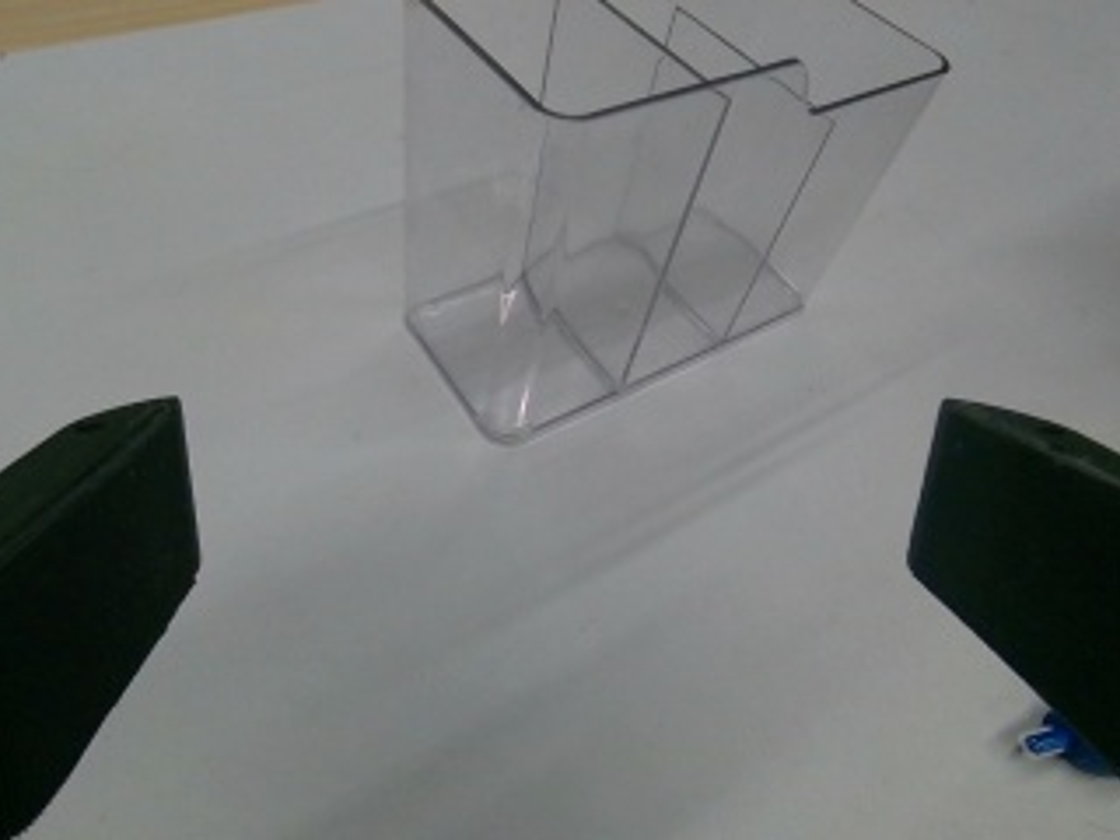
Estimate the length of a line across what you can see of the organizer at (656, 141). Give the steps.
Real size ≈ 12.8 cm
Opposite edges: (407, 220), (852, 220)
Size in the image = 852 − 407 = 445 px
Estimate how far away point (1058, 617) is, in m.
0.075
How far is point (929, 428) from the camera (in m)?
0.232
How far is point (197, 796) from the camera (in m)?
0.152
